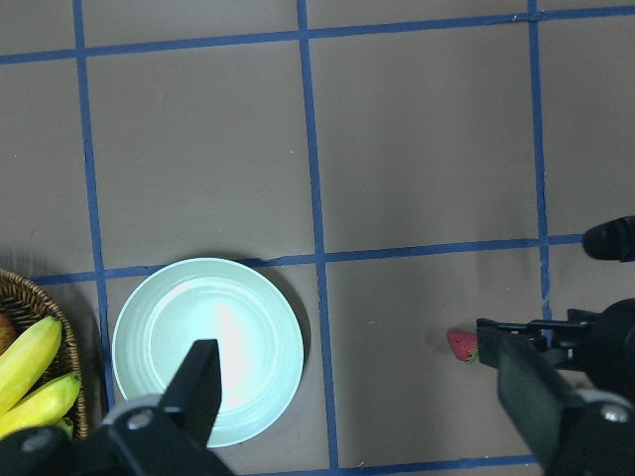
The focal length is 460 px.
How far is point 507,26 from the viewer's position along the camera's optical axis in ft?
1.600

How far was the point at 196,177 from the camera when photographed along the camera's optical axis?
1.631 ft

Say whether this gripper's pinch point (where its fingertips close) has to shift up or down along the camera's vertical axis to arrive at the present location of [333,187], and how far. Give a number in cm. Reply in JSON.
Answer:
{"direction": "up", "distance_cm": 9.1}

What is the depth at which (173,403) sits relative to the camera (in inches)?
4.33

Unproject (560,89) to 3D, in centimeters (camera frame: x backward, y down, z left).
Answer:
(-49.0, -15.6, -24.9)

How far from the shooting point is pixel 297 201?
0.497 meters

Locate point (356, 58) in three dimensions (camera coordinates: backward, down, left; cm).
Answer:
(-49.1, -18.9, -3.3)

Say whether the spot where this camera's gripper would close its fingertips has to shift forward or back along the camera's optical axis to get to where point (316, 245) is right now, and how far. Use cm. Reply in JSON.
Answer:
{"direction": "forward", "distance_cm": 33.9}

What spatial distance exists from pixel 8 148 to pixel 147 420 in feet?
1.701

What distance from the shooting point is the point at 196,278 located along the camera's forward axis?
48.9cm

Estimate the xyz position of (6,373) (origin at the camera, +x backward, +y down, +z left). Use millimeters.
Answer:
(-429, 127, 296)

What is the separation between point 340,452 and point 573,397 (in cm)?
44.5

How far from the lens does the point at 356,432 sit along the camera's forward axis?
1.656 feet

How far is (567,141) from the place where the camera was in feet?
1.614

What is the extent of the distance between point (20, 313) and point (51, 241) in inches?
3.29

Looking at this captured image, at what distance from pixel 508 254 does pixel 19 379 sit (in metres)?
0.501

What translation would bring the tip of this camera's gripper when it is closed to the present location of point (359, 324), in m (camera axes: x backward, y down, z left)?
(-0.342, 0.057, -0.026)

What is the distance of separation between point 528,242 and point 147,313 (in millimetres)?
412

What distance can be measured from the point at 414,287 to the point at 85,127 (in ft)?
1.286

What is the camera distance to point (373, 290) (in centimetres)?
49.9

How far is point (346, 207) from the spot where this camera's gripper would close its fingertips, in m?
0.345

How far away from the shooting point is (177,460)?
8.0 cm
